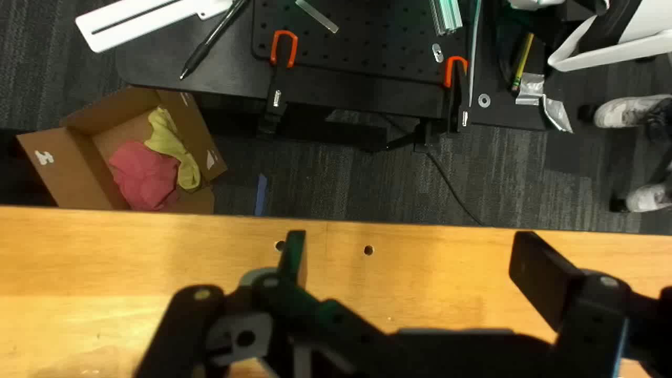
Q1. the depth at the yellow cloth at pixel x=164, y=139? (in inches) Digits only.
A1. 45.4

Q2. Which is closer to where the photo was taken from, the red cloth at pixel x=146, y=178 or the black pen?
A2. black pen

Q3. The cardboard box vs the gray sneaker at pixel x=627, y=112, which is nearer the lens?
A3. cardboard box

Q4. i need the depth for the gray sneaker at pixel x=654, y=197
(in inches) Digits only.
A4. 59.7

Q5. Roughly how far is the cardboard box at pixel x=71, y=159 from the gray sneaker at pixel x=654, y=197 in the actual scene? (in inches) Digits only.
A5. 77.9

